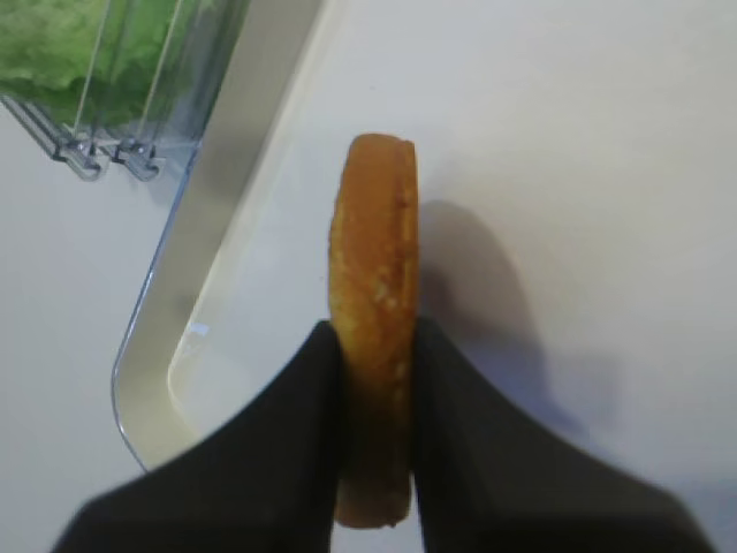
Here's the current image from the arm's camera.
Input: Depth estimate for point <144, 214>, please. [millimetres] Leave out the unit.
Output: 296
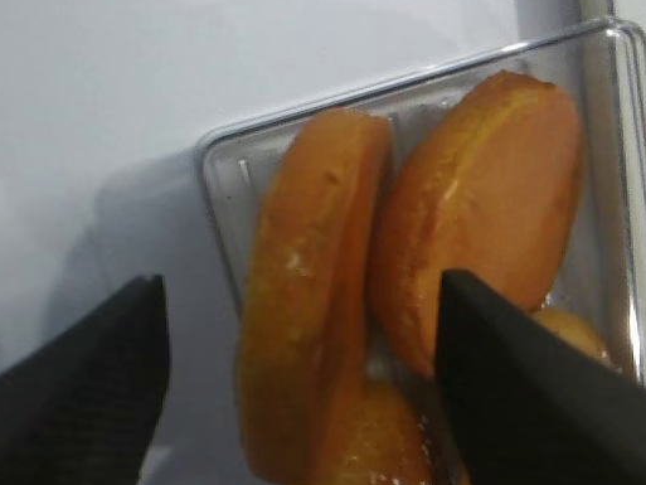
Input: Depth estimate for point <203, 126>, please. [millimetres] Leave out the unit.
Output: 204
